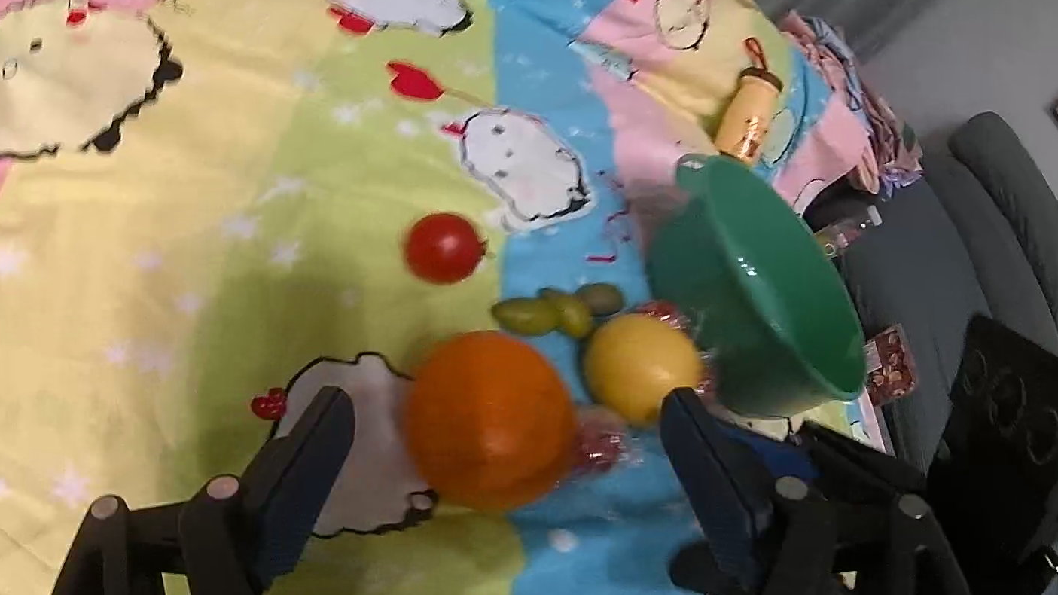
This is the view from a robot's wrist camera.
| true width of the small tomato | 4 centimeters |
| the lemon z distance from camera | 20 centimeters |
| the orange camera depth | 14 centimeters |
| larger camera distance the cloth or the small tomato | the small tomato |
